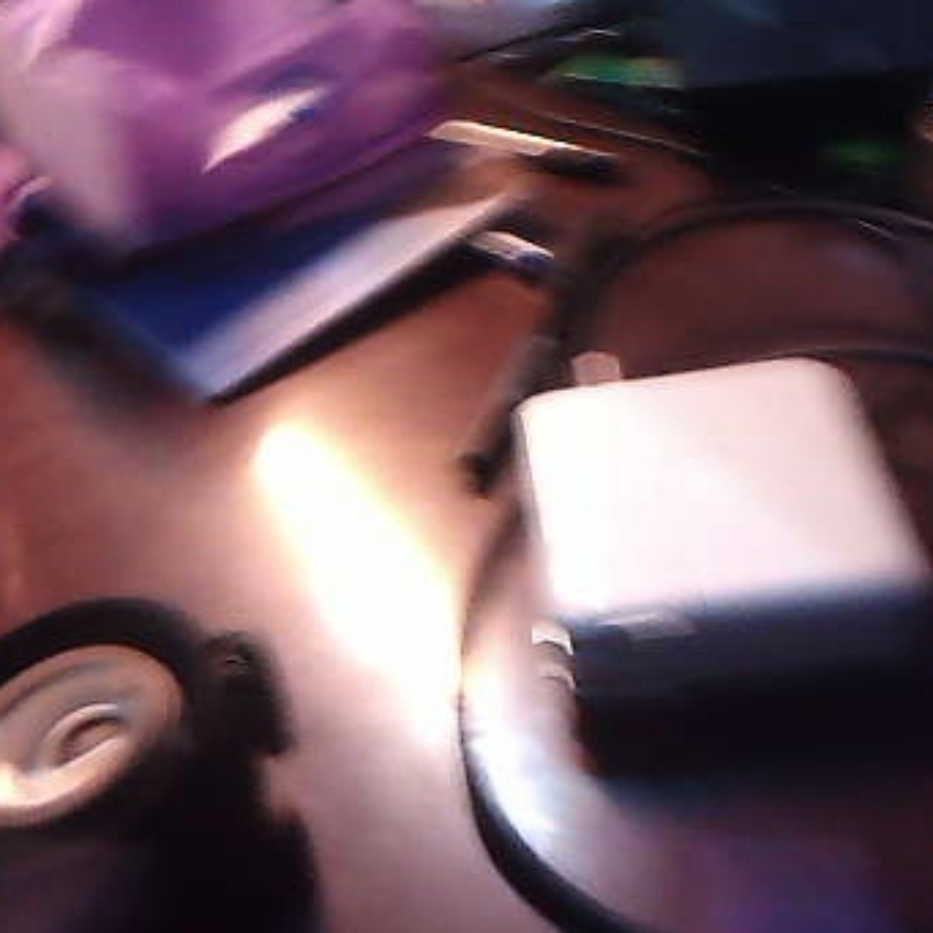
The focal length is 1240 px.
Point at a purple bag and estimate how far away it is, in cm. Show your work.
Pixel: (189, 85)
Endpoints: (8, 144), (416, 13)
Span in pixels = sqrt((416 - 8)^2 + (144 - 13)^2) = 429 px
Actual span ≈ 15.3 cm
Distance from the camera = focal length * actual span / span in pixels = 1240 * 15.3 / 429 = 44.2 cm
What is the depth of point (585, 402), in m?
0.313
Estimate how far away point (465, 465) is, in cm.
34.5
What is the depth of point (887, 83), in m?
0.456
